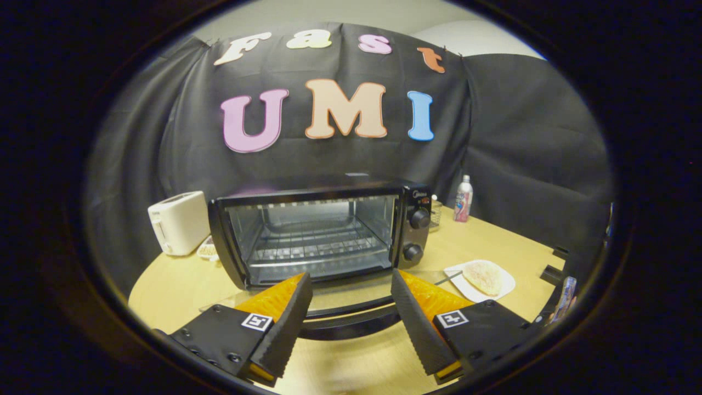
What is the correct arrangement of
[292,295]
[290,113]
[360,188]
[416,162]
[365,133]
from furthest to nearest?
[416,162]
[365,133]
[290,113]
[360,188]
[292,295]

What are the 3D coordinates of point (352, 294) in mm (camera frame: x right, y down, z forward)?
(-2, 174, 268)

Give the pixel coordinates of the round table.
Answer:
(510, 241)

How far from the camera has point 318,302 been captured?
0.805 ft

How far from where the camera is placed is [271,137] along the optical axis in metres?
0.602

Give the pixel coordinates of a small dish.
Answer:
(207, 249)

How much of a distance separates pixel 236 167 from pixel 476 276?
85.5 cm

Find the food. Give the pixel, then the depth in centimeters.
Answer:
(483, 276), 26.3 centimeters

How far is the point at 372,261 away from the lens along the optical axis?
0.307 meters

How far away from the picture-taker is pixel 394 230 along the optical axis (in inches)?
11.39

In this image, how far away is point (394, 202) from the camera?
276mm

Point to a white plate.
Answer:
(508, 287)

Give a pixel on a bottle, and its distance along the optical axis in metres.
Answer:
(463,198), 0.570 metres

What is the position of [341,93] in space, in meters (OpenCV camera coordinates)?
(-0.052, -0.534, 0.615)

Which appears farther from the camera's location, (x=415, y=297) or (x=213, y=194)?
(x=213, y=194)

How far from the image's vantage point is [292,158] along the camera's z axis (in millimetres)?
654

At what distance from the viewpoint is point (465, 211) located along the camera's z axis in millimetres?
585

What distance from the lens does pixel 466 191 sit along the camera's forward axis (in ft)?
1.833

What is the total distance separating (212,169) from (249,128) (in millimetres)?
250

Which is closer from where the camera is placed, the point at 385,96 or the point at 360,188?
the point at 360,188

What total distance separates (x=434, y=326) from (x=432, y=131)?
0.963 meters

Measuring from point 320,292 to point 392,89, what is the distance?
36.10 inches

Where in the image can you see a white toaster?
(176, 222)
